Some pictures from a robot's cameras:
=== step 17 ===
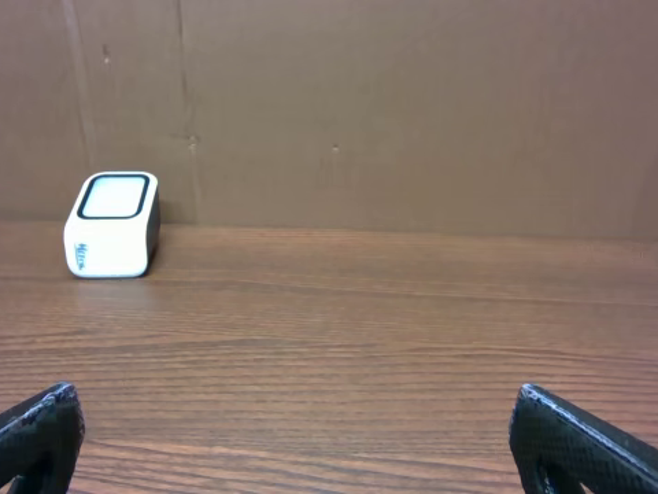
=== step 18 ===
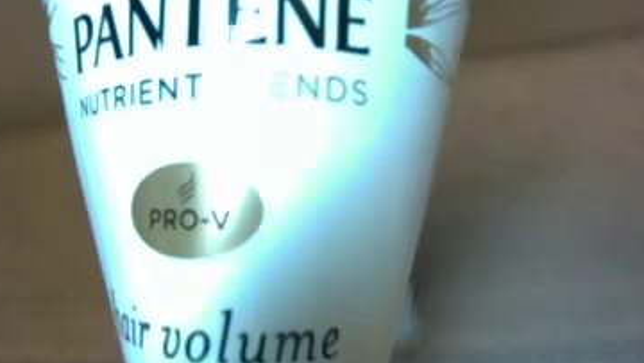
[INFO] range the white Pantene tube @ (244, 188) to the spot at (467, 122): 10.6 inches
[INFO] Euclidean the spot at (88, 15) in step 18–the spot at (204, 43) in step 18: 0.5 inches
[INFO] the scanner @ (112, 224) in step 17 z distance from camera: 18.5 inches
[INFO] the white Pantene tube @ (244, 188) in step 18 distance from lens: 2.3 inches
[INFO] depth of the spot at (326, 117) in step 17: 22.7 inches
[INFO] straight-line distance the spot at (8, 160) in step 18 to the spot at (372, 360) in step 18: 15.4 inches
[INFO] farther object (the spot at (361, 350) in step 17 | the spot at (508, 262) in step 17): the spot at (508, 262) in step 17
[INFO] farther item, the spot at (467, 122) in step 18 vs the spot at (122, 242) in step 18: the spot at (467, 122) in step 18
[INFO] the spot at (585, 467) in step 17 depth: 3.0 inches
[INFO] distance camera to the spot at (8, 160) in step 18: 15.1 inches
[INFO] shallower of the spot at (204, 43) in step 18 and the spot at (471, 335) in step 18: the spot at (204, 43) in step 18
